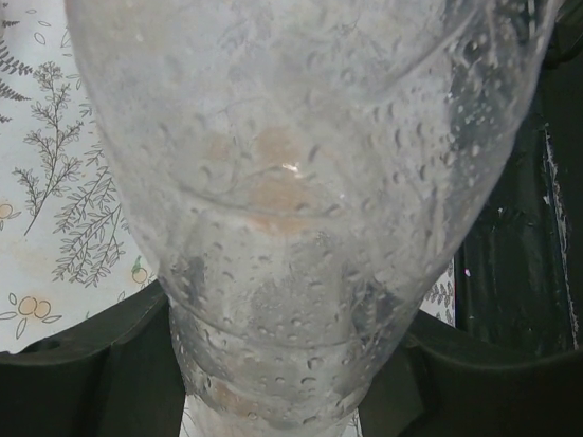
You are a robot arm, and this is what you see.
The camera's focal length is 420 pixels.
- What's the camera depth reading for pixel (x=375, y=142) in cm?
- Somewhere near 5.7 centimeters.
- For my depth test, please say which of pixel (x=68, y=149) and pixel (x=530, y=114) is the farther object.
- That would be pixel (x=530, y=114).
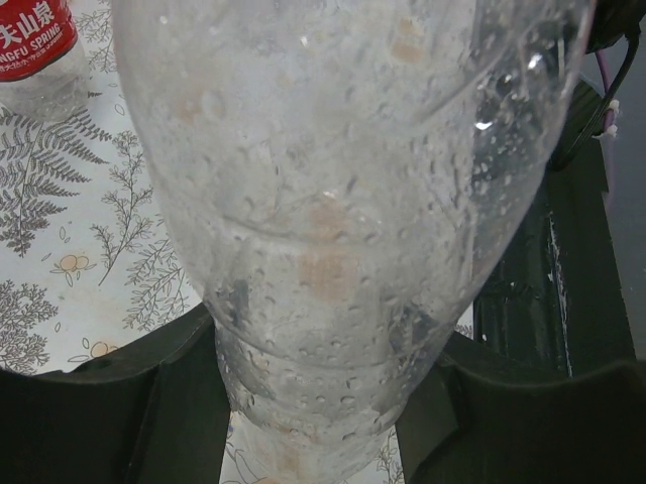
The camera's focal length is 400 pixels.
- What's the camera depth reading for pixel (x=630, y=188) in cm?
- Somewhere near 36.2 centimeters.
- For my depth test, please say which of pixel (x=639, y=279) and pixel (x=467, y=372) is the farther object.
- That would be pixel (x=639, y=279).
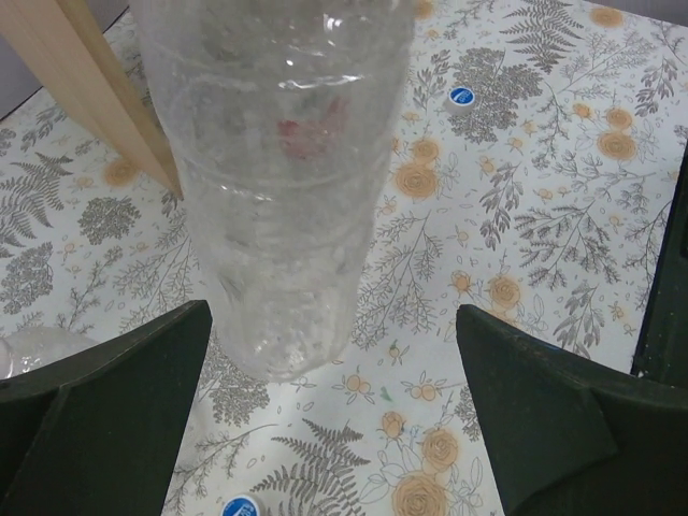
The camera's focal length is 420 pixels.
- What's the camera depth reading for pixel (x=109, y=140) in cm?
- Somewhere near 44.2 centimeters.
- For my depth test, please say which of pixel (x=115, y=355) and pixel (x=54, y=344) is the farther object.
- That would be pixel (x=54, y=344).
